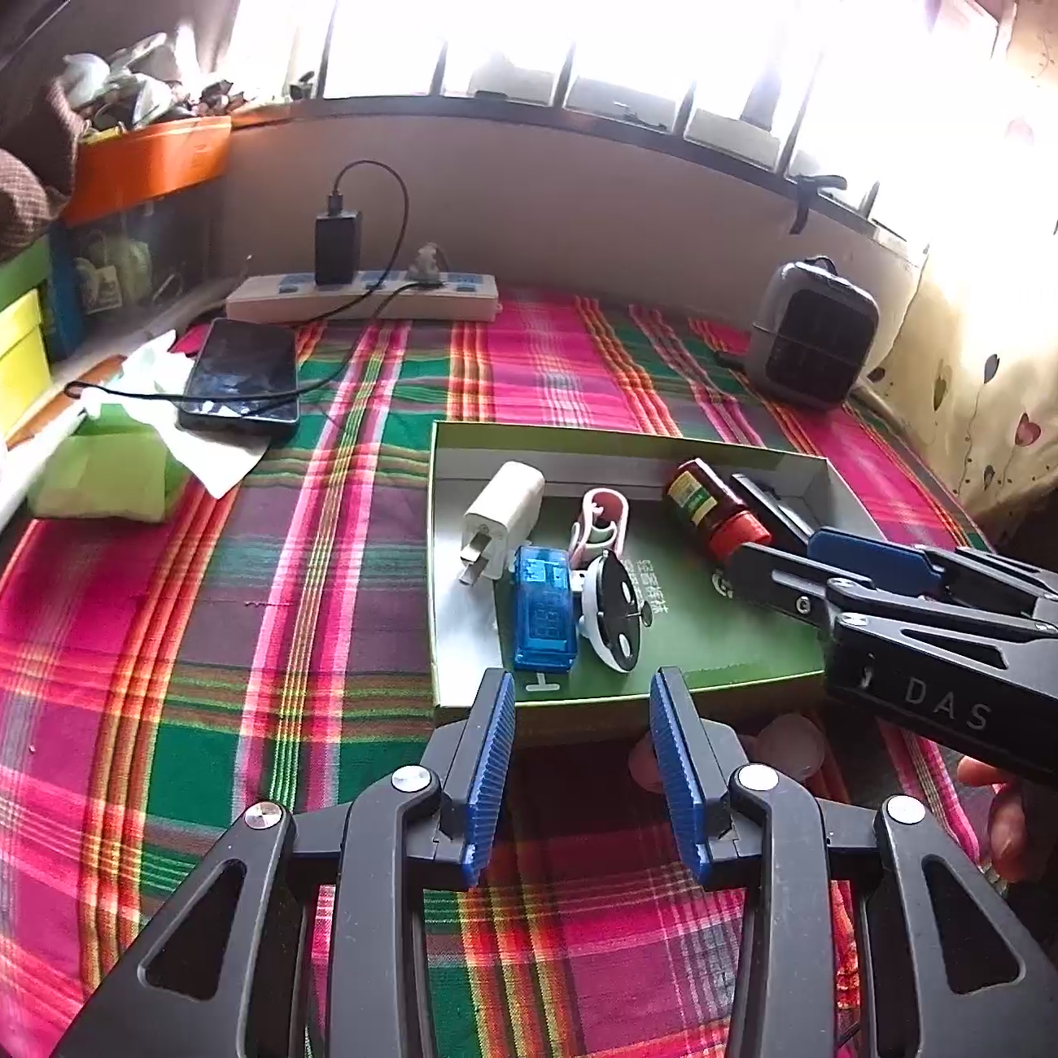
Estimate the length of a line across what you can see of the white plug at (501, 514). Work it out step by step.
Real size ≈ 5.7 cm
Endpoints: (464, 583), (528, 466)
Size in pixels = √((528 − 464)² + (583 − 466)²) = 133 px
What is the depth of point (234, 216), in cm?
38.7
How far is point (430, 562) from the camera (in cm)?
16.4
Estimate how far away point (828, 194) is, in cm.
47.3
